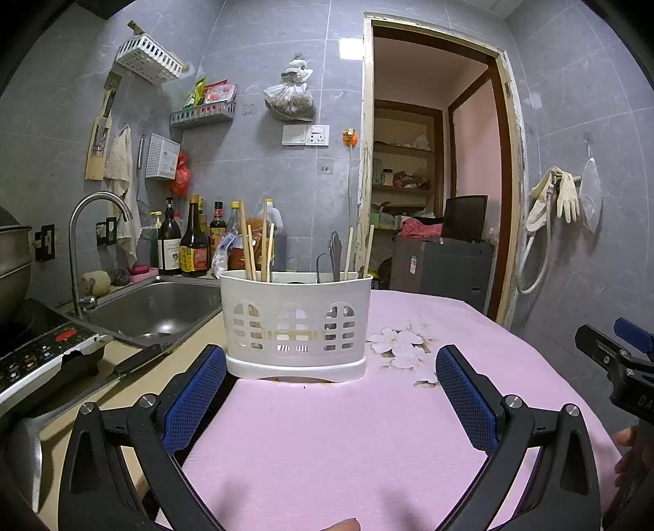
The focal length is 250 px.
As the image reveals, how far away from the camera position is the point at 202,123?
30.63 inches

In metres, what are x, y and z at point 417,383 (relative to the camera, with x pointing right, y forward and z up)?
(0.112, 0.282, -0.137)

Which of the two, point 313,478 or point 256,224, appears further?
point 256,224

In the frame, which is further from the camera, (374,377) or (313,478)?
(374,377)

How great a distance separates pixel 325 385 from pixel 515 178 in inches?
45.68

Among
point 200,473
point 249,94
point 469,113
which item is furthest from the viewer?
point 469,113

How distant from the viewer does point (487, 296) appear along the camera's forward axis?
1.295 m

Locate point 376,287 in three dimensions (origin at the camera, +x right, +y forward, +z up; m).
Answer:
(0.387, 1.982, -0.098)

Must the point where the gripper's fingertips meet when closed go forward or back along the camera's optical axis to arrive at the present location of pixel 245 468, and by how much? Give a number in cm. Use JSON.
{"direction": "forward", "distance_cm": 2.1}

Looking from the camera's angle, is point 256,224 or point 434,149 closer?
point 256,224

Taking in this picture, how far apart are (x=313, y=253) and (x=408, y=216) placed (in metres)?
1.439

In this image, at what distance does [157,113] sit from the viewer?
2.020ft

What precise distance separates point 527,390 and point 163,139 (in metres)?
1.124

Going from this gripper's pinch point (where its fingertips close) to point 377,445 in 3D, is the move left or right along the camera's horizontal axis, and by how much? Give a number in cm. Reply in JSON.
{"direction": "right", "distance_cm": 4.6}

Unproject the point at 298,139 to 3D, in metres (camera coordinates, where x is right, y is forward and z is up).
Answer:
(-0.110, 0.818, 0.496)

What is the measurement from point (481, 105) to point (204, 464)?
2063 millimetres

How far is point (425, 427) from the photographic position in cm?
20.8

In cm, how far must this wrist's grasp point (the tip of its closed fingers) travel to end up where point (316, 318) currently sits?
14.7

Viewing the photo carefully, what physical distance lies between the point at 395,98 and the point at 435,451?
8.180 feet

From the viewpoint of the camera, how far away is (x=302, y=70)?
69.1 centimetres

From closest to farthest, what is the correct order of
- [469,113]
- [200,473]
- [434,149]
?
[200,473]
[469,113]
[434,149]

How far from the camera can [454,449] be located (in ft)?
0.560

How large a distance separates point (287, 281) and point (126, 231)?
23.21 inches

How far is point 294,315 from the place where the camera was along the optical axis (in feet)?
0.898

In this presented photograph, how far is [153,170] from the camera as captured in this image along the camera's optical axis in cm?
65.0

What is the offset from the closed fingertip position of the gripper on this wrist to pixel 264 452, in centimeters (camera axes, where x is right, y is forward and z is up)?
(-5.5, 4.3, -12.0)

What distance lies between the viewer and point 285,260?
2.868ft
